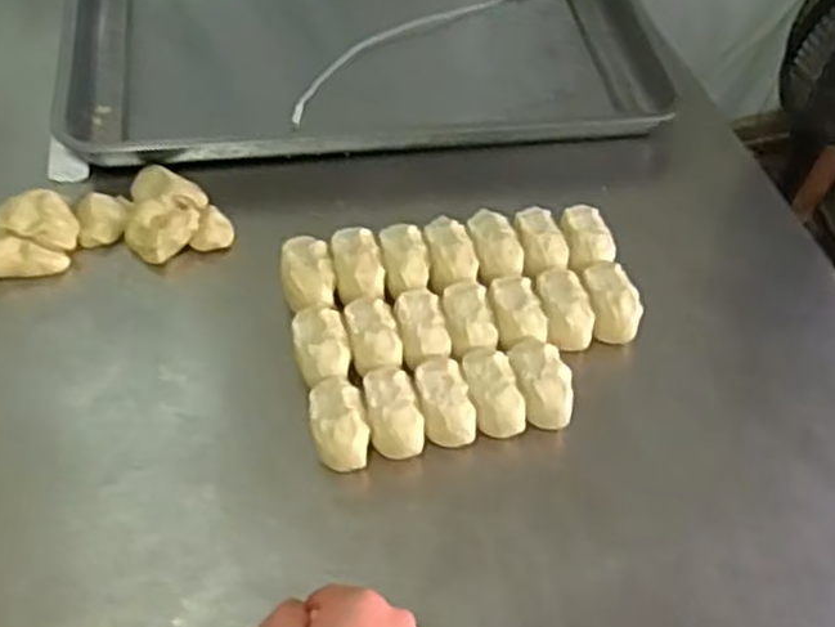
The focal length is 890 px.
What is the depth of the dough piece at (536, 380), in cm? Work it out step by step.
Edge pixels: (530, 339), (560, 430)
True span ≈ 7.7 cm
Span in the image = sqrt((560 - 530)^2 + (430 - 339)^2) = 96 px
Depth = focal length * true span / span in the image = 890 * 7.7 / 96 = 71.4 cm
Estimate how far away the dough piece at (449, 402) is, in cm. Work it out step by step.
Edge pixels: (435, 358), (457, 449)
True span ≈ 7.4 cm
Span in the image = sqrt((457 - 435)^2 + (449 - 358)^2) = 94 px
Depth = focal length * true span / span in the image = 890 * 7.4 / 94 = 70.1 cm
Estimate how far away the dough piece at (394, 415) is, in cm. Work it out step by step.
Edge pixels: (385, 369), (402, 461)
True span ≈ 7.3 cm
Span in the image = sqrt((402 - 385)^2 + (461 - 369)^2) = 94 px
Depth = focal length * true span / span in the image = 890 * 7.3 / 94 = 69.1 cm
